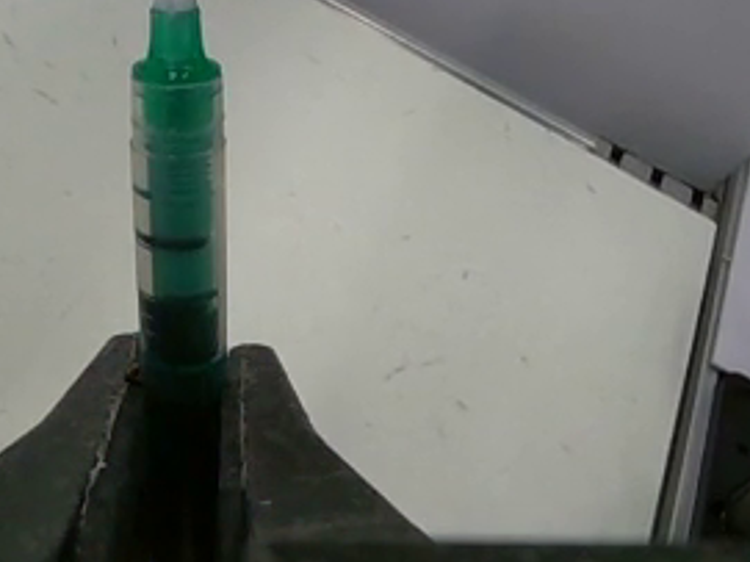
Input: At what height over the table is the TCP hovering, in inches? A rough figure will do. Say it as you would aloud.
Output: Eleven inches
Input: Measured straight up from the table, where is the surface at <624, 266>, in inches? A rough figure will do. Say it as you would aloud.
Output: Zero inches
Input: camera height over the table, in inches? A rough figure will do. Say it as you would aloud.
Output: Sixteen inches
